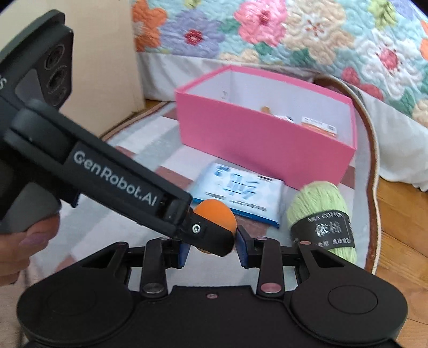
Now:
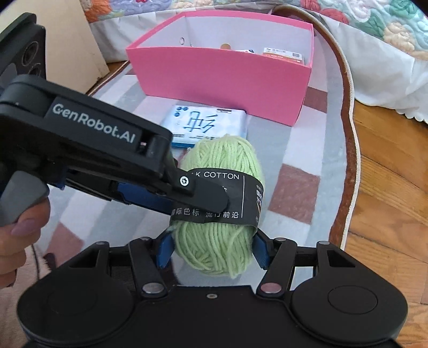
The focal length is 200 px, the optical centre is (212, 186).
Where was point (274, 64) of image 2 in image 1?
[323, 141]
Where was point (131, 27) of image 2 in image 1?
[176, 67]
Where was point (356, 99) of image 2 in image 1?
[380, 175]
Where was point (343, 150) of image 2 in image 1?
[367, 226]
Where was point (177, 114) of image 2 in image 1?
[218, 174]
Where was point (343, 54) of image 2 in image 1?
[374, 130]
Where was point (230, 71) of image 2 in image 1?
[280, 140]
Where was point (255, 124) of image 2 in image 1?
[292, 196]
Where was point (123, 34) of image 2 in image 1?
[166, 73]
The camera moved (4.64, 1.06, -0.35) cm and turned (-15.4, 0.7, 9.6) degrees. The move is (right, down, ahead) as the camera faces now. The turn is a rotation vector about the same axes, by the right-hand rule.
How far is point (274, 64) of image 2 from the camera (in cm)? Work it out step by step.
In image 1: (323, 141)
Lens distortion: too large to triangulate
Depth ~ 19.1 cm
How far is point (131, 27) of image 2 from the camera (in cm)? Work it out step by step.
In image 1: (176, 67)
Lens distortion: too large to triangulate
Depth ~ 35.4 cm
